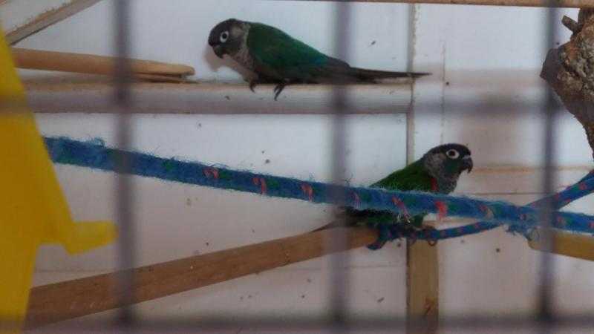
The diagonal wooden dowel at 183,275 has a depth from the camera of 3.3 feet.
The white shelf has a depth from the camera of 4.0 feet.
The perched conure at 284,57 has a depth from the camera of 4.1 feet.
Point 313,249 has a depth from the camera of 3.7 feet.
